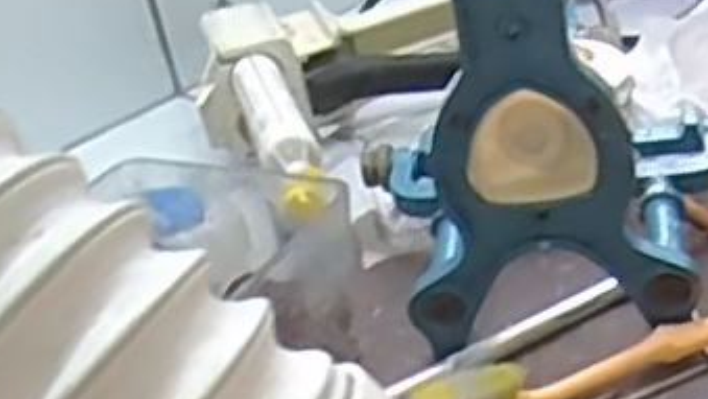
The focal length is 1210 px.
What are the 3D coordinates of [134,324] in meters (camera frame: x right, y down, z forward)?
(-0.028, 0.016, 0.158)

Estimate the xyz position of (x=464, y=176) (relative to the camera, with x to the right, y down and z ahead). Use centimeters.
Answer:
(3.3, -0.7, 36.1)

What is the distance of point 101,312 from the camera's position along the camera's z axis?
0.16 meters

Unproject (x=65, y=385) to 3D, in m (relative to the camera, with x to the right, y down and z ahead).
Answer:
(-0.035, 0.023, 0.151)

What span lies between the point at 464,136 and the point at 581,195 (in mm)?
39

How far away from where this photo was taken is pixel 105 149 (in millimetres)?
656

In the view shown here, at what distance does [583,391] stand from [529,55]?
105mm

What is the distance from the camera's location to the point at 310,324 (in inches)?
15.49

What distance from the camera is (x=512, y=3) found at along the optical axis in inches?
12.97

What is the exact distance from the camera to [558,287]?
422 millimetres

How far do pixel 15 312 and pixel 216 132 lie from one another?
404mm

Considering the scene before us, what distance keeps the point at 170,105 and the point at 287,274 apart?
28.4cm

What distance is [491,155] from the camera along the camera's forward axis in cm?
36.6

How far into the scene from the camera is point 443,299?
0.39 meters

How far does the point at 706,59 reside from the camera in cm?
50.2

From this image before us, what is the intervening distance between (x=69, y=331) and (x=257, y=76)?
374 mm

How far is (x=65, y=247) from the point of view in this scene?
6.35 inches
